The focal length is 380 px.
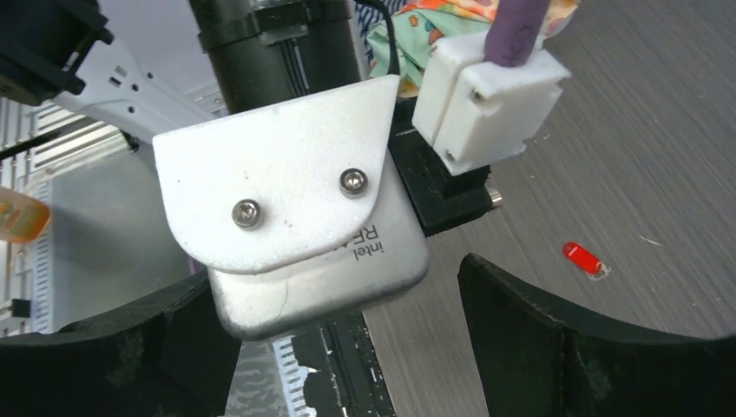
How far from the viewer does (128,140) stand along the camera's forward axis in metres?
0.665

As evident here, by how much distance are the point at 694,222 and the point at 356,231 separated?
575mm

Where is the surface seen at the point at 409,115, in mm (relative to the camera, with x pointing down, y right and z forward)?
(-20, 9, 77)

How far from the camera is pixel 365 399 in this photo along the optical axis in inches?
18.19

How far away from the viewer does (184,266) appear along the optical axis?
0.569 m

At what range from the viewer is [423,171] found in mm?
76

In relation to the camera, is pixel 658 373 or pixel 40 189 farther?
pixel 40 189

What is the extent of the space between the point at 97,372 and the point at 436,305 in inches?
18.01

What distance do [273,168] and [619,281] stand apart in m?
0.518

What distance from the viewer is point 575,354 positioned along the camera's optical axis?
0.068 m

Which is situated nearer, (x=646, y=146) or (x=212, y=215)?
(x=212, y=215)

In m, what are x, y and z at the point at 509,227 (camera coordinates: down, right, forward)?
(0.019, 0.196, 0.504)

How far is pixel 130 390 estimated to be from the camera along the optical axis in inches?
2.72

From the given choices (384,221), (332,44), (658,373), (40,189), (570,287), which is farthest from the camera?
(40,189)

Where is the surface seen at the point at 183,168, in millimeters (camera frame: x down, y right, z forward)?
(-8, -33, 69)

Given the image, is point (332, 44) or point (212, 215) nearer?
point (212, 215)

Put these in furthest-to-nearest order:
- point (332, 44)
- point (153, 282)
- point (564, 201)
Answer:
point (153, 282) → point (564, 201) → point (332, 44)

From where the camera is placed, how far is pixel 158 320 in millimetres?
80

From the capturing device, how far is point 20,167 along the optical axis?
704 mm

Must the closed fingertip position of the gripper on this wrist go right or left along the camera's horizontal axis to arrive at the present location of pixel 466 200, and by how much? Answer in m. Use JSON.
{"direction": "right", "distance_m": 0.023}

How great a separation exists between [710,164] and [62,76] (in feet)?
2.314

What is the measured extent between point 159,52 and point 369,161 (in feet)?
2.190

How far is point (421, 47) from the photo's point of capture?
0.551m

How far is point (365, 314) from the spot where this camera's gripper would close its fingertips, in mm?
367

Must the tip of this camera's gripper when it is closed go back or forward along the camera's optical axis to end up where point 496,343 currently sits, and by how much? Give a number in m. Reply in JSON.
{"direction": "back", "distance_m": 0.042}

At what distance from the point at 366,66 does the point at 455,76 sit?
0.549m

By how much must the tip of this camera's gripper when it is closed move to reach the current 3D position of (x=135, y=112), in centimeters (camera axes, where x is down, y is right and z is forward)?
(-10.3, -18.8, 16.4)
